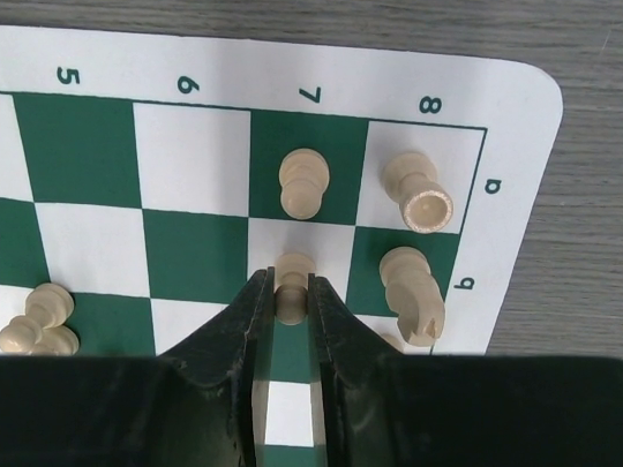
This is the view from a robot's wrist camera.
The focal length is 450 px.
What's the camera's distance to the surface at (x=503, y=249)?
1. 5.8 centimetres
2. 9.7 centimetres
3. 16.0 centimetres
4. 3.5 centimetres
3

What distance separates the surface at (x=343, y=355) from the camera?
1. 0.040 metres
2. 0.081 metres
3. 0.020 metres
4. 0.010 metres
2

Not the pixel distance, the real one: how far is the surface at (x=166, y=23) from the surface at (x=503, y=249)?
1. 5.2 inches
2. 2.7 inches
1

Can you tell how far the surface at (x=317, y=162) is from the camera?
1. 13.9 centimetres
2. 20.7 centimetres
1

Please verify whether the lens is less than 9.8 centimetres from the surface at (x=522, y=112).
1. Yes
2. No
2

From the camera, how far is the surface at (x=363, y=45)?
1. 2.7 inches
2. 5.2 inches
2

